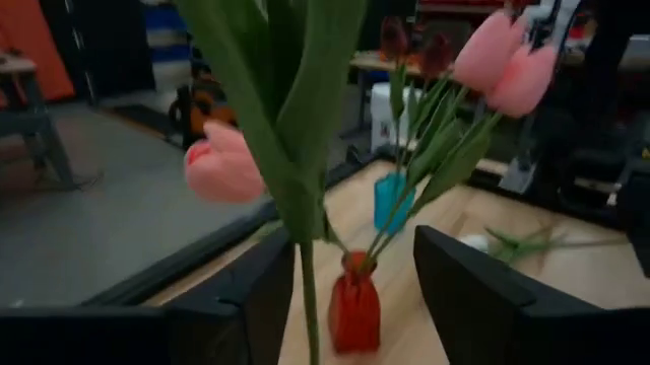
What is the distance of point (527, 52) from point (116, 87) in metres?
5.07

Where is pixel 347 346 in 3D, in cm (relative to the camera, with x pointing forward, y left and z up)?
(36.4, -2.3, -17.9)

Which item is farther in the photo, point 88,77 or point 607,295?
point 88,77

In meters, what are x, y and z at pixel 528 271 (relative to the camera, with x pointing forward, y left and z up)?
(0.495, -0.306, -0.130)

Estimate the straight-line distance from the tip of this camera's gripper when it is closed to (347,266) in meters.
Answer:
0.24

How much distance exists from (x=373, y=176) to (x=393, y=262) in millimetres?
293

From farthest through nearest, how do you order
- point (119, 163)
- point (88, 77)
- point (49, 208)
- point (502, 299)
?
point (88, 77) > point (119, 163) > point (49, 208) > point (502, 299)

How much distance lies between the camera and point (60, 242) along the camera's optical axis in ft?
5.74

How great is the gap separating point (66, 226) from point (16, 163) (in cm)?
121.6

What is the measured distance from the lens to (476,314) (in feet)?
0.23

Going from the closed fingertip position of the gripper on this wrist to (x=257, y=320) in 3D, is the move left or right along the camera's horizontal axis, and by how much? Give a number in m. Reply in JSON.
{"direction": "left", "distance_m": 0.024}

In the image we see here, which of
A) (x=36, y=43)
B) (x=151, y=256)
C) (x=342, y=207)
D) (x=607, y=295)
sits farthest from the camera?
(x=36, y=43)

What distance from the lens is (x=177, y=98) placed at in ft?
9.26

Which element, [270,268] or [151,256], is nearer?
[270,268]

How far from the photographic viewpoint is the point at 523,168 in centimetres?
74.6

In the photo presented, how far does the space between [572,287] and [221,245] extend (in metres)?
0.52

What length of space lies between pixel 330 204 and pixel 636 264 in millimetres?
509

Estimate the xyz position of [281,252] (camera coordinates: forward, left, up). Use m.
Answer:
(0.084, 0.011, -0.017)

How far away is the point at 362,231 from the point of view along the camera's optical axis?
572 mm

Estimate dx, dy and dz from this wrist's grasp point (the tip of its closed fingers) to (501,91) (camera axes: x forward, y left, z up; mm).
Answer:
(108, -106, 82)

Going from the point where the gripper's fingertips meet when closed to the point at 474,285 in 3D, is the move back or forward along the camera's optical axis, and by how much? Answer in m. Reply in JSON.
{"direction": "back", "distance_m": 0.039}

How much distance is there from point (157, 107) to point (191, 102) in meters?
1.57

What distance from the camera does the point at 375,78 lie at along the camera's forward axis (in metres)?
3.21

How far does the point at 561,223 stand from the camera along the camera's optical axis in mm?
612

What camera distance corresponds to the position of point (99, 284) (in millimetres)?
1510

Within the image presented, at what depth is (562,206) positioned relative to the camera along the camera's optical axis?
0.63 m

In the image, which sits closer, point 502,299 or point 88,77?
point 502,299
